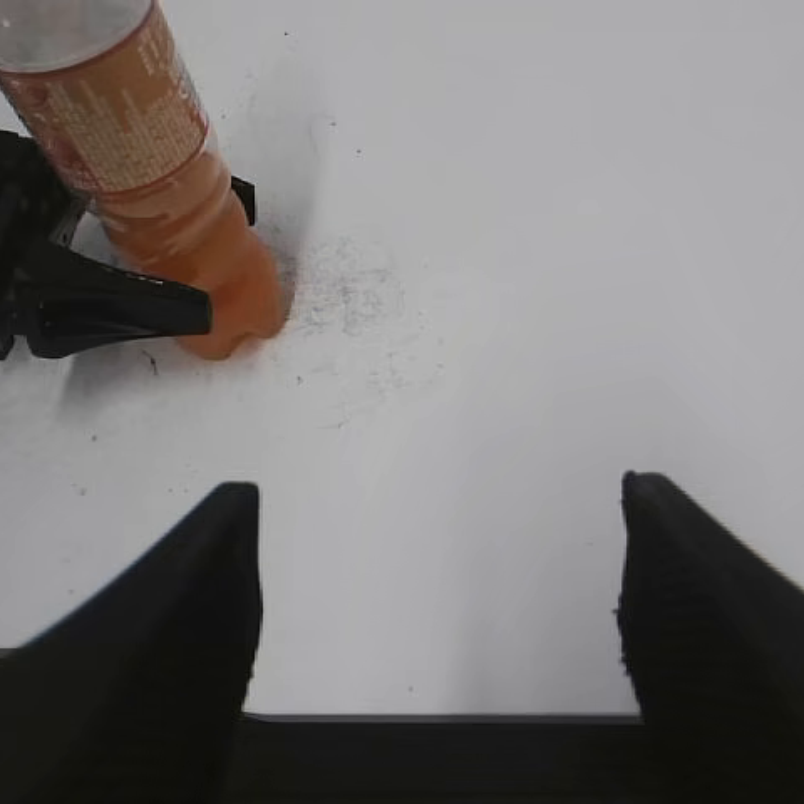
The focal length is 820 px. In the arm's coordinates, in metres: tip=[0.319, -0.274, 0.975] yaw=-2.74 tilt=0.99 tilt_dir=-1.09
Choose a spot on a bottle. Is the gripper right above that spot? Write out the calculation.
Bottle: pixel (146, 168)
Where the gripper would land: (503, 743)
Gap right in the picture ≈ -0.110 m
Gap up in the picture ≈ 0.175 m
Picture right, in the arm's axes = (cos(yaw), sin(yaw)) = (cos(-2.74), sin(-2.74)) = (-0.920, -0.391)
Picture up, in the arm's axes = (-sin(yaw), cos(yaw)) = (0.391, -0.920)
Move = gap right × picture right + gap up × picture up = -0.110 × (-0.920, -0.391) + 0.175 × (0.391, -0.920) = (0.170, -0.118) m
Goal = tip + move = (0.319, -0.274) + (0.170, -0.118) = (0.489, -0.392) m
Length of the move = √(0.170² + (-0.118)²) = 0.207 m
Lined up (within 0.02 m)? 0.207 ≥ 0.02, so no
